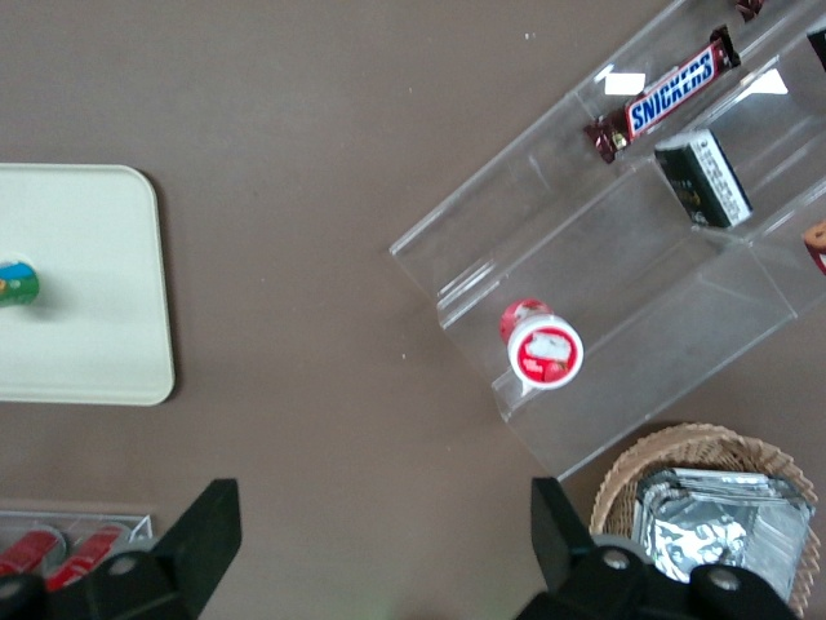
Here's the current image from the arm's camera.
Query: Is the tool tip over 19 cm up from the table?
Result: yes
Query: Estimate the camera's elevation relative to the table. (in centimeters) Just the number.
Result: 53.1
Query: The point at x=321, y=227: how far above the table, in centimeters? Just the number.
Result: 0.0
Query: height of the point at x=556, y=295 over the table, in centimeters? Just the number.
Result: 8.1
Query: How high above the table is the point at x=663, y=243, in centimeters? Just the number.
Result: 7.5
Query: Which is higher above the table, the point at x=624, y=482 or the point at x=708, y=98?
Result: point at x=624, y=482
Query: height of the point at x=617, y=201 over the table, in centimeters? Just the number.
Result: 8.3
